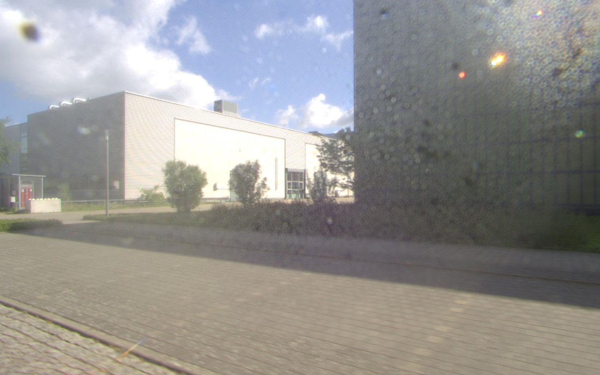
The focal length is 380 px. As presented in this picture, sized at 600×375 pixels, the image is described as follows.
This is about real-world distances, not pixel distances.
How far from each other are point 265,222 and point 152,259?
4863mm

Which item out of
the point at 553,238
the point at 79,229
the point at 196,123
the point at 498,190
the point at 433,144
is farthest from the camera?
the point at 196,123

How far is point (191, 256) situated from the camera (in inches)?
326

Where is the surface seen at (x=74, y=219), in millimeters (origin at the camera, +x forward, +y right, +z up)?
(18973, -10979, -1477)

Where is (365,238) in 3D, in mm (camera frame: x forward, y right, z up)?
(10429, 1812, -1364)

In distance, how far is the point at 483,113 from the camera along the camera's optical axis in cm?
1522

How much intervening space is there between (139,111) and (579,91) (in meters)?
29.2

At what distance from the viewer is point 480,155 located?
12.4 m

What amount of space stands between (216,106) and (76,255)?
33868 mm

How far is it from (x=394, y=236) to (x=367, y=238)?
0.73 meters

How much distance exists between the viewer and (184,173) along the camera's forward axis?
2007 centimetres

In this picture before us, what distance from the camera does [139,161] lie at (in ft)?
102

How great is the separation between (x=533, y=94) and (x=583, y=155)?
281cm

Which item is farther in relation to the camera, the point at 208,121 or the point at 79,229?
the point at 208,121

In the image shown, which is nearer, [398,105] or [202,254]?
[202,254]

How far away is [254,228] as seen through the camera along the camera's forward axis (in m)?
13.0

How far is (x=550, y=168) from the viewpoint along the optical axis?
45.5 ft

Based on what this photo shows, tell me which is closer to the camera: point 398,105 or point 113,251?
point 113,251

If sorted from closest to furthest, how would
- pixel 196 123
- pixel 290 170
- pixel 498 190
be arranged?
pixel 498 190, pixel 196 123, pixel 290 170

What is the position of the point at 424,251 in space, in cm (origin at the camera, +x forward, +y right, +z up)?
(823, 275, -135)

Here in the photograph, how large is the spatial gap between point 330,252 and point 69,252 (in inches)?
241

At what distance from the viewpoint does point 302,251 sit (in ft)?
27.3

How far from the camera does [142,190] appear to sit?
30.0m
